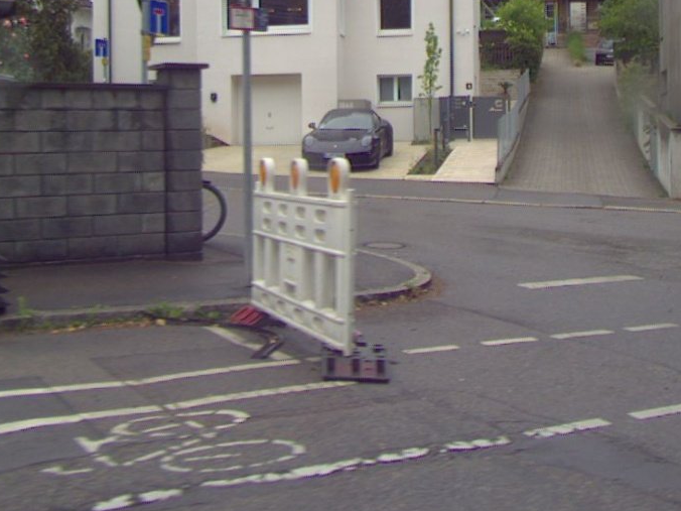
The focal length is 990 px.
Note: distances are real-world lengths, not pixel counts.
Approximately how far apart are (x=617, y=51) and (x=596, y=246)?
32246 millimetres

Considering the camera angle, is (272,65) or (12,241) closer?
(12,241)

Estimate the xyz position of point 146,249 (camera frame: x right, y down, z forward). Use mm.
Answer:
(-1972, -64, 10115)

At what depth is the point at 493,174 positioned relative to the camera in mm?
21933

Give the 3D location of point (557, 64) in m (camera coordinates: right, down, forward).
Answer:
(10.95, -9.23, 49.31)

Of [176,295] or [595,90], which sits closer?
[176,295]

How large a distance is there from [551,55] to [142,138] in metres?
46.0

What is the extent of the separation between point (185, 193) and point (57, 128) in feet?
4.83

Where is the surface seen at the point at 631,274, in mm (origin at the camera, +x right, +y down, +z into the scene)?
(2981, 176, 10284)

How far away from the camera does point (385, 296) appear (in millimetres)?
8830

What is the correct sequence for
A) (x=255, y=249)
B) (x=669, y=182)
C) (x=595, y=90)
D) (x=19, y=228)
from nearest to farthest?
(x=255, y=249) → (x=19, y=228) → (x=669, y=182) → (x=595, y=90)

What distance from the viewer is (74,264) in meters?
9.42

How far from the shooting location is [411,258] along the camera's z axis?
1058cm

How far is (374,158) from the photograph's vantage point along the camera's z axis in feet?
78.7

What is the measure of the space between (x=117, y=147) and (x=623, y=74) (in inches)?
1153

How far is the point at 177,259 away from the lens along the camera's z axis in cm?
983

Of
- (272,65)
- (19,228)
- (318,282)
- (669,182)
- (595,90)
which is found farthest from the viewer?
(595,90)

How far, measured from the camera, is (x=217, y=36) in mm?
30514

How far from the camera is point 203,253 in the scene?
1150cm

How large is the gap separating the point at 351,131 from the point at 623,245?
11642 mm

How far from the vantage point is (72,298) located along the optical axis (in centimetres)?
781

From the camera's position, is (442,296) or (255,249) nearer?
(255,249)

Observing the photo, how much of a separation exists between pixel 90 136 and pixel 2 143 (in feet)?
2.77
